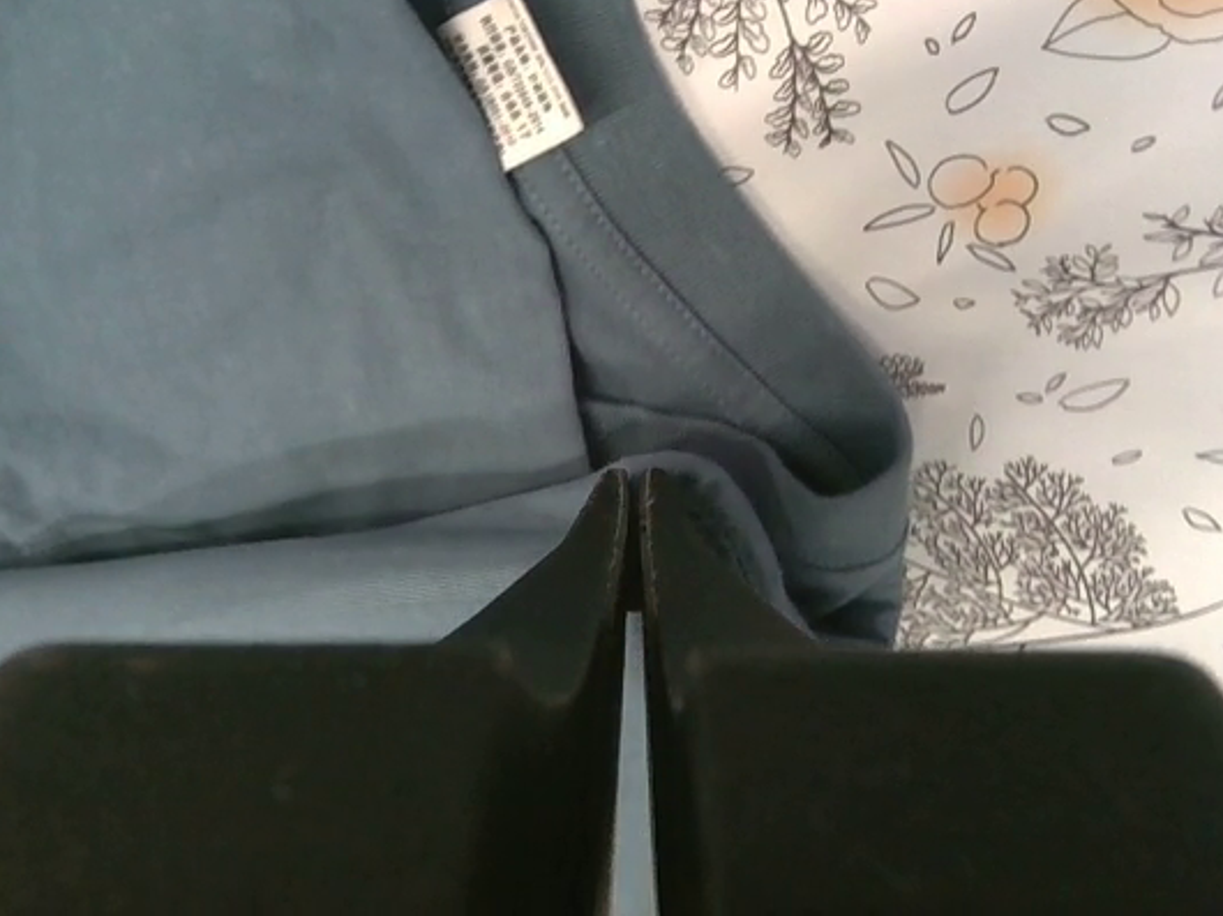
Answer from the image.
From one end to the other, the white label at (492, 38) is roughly 2.6 cm.
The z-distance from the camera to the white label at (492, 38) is 14.9 cm.
